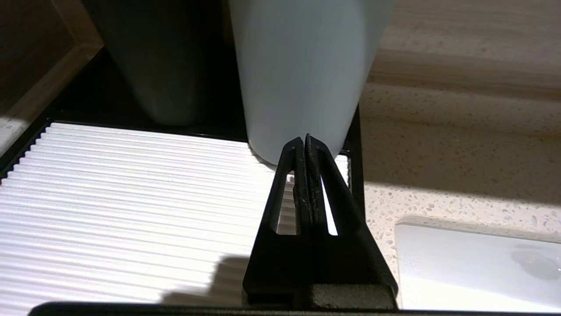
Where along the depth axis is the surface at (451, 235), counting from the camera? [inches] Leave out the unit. 9.5
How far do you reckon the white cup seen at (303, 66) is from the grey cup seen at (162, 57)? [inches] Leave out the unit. 3.2
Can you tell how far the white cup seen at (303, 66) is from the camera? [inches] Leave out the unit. 4.3
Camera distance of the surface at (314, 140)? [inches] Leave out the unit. 5.0
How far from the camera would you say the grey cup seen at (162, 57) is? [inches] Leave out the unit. 5.8
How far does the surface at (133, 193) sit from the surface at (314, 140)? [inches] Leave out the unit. 4.1
